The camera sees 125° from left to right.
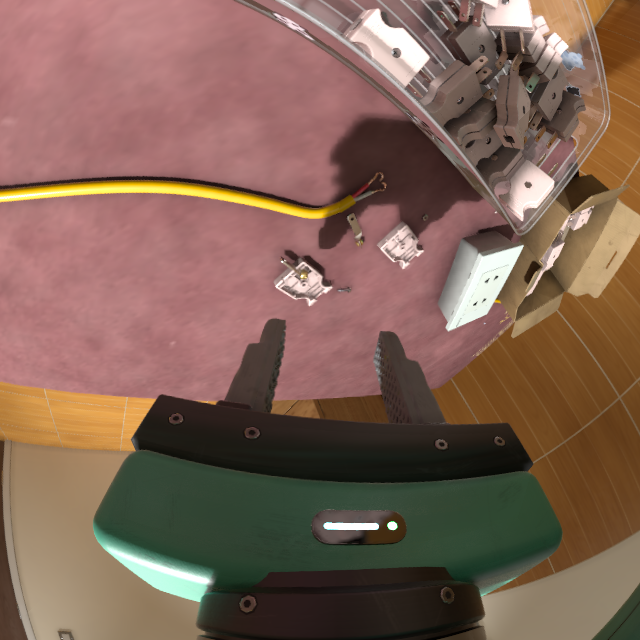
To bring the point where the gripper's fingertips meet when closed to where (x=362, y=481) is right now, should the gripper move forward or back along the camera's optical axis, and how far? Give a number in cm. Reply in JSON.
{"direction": "back", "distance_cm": 10.4}

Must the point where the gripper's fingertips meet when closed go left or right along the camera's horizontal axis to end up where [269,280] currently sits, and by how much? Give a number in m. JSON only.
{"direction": "left", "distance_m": 0.046}

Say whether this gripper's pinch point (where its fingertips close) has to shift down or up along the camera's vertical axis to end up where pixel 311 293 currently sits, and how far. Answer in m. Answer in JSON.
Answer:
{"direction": "up", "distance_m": 0.034}

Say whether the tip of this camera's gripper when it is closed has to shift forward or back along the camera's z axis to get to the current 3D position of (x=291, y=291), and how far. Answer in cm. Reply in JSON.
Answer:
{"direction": "forward", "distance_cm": 7.5}

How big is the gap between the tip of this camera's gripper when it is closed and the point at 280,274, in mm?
83

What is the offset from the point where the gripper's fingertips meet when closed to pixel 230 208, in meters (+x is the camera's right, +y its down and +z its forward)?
(-0.062, -0.080, 0.002)

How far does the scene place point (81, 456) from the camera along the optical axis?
4.084 feet

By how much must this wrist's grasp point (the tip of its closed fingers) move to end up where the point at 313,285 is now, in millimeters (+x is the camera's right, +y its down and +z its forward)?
(-12, -40, 79)

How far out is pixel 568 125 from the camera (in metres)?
0.132

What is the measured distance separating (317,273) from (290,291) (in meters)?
0.028

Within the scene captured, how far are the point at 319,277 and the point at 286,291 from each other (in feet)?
0.095

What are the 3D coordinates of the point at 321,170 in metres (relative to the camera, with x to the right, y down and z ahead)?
(0.001, -0.094, 0.168)

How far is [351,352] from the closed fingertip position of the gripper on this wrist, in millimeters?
202

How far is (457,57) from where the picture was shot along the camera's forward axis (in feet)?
0.384

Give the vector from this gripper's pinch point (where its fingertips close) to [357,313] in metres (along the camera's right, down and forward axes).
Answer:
(0.033, -0.018, 0.138)

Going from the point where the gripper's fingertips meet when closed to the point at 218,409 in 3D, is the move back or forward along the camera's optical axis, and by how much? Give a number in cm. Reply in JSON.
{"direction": "back", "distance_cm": 9.1}

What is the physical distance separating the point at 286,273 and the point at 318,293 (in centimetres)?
4.3

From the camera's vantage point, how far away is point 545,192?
16.2cm

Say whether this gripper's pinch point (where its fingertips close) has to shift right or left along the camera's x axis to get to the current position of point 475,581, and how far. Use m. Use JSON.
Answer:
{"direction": "right", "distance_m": 0.026}

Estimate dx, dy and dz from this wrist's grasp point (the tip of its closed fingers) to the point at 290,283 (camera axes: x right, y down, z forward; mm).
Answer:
(-30, -41, 68)
